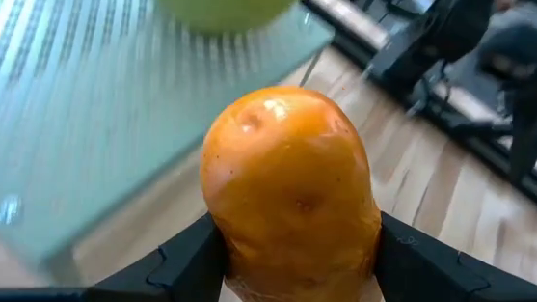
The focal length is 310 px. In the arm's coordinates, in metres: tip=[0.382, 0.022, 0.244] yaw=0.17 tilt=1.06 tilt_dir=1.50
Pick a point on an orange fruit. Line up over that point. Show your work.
Orange fruit: at (291, 204)
Going straight down, the gripper lands at: (296, 227)
Gap right in the picture ≈ -0.015 m
Gap up in the picture ≈ -0.010 m, ignoring height (the point only appears above the landing spot because of the viewpoint)
Picture right, in the arm's axes = (cos(yaw), sin(yaw)) = (cos(0.17), sin(0.17)) = (0.986, 0.169)
Picture up, in the arm's axes = (-sin(yaw), cos(yaw)) = (-0.169, 0.986)
Move = gap right × picture right + gap up × picture up = -0.015 × (0.986, 0.169) + (-0.010) × (-0.169, 0.986) = (-0.013, -0.012) m
Target = tip + move = (0.382, 0.022) + (-0.013, -0.012) = (0.369, 0.010) m
Distance to move = √((-0.013)² + (-0.012)²) = 0.018 m
Lined up already (within 0.02 m)? 0.018 < 0.02, so yes
